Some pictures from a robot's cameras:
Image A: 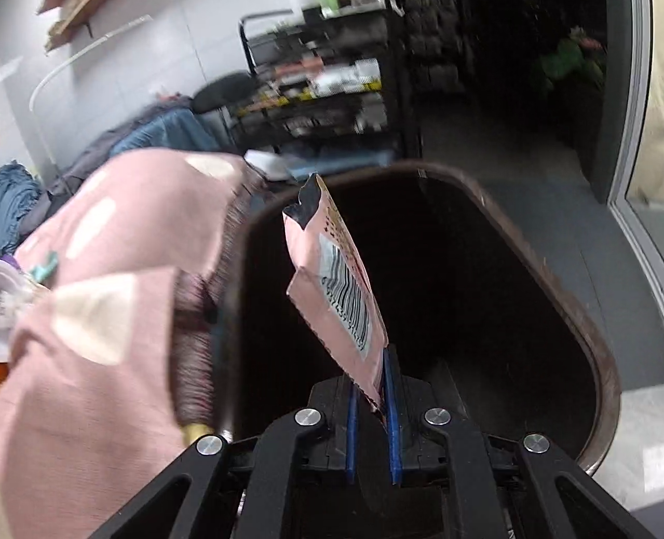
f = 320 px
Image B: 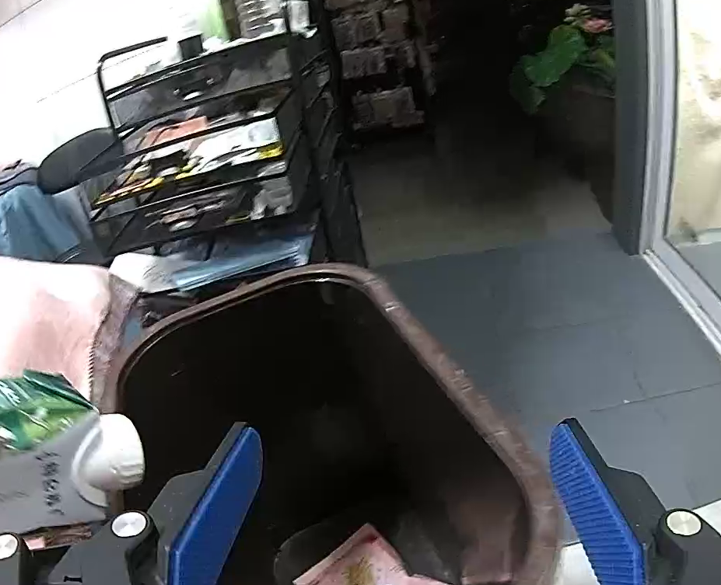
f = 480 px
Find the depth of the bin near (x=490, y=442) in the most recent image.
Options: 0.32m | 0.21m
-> 0.21m
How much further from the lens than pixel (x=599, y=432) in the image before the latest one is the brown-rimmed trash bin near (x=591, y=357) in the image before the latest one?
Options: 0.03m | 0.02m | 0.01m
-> 0.03m
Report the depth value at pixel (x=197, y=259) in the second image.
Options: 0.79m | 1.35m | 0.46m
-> 0.79m
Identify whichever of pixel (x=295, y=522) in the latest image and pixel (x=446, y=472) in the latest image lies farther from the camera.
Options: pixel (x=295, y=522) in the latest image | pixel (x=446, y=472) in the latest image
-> pixel (x=295, y=522) in the latest image
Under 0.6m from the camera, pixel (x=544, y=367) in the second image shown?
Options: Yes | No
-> No
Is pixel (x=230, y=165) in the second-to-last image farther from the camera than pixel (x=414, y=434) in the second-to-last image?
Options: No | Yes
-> Yes
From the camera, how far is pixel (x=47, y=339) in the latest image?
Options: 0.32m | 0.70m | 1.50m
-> 0.32m
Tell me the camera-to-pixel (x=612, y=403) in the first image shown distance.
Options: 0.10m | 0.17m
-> 0.10m
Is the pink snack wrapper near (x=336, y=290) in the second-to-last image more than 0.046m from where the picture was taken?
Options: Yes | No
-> Yes
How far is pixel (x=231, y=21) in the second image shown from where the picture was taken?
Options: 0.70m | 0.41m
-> 0.70m
